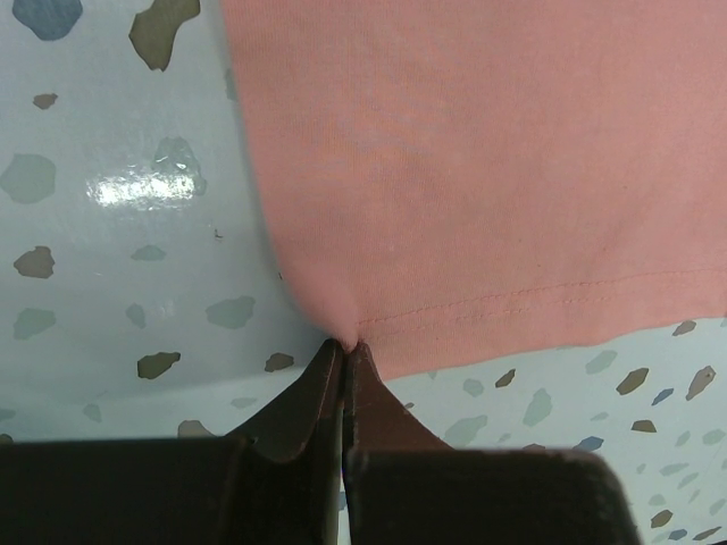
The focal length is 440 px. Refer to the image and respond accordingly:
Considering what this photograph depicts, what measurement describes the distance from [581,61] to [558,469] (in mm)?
121

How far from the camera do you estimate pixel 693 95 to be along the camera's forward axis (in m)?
0.129

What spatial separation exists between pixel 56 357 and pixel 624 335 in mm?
200

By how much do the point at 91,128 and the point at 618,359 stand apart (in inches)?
7.80

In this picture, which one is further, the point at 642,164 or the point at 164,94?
the point at 642,164

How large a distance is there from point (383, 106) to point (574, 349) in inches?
4.75

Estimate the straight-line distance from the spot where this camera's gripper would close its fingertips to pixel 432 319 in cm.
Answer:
3.1

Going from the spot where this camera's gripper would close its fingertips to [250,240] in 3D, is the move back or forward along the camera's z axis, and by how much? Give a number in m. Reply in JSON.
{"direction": "back", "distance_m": 0.024}

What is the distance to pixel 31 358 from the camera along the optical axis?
0.130 meters

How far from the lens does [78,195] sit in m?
0.110

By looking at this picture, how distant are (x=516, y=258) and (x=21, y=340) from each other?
0.152m

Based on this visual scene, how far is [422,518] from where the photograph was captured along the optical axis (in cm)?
3.0

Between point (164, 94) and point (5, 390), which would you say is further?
point (5, 390)

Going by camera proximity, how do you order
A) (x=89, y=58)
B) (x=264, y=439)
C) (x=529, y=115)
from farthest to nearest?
(x=529, y=115)
(x=89, y=58)
(x=264, y=439)

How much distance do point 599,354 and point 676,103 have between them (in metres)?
0.096

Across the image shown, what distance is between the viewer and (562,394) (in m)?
0.186

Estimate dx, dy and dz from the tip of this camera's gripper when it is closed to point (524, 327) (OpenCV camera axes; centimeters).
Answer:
(6.4, -0.6, 1.3)

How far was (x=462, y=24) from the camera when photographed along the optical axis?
0.356 ft

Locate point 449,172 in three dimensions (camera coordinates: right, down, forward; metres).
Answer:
(0.023, -0.030, 0.128)

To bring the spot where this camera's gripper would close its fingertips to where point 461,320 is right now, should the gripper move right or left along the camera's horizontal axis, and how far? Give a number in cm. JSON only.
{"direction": "right", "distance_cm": 4.0}

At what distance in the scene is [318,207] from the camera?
124 millimetres

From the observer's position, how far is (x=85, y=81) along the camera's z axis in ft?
0.321

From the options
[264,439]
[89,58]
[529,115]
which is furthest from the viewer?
[529,115]

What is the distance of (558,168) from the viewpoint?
0.133m

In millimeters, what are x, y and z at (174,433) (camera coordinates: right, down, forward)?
(-69, 55, 155)

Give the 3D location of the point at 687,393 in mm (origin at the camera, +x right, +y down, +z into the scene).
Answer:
(148, 55, 204)

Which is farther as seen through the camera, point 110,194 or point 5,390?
point 5,390
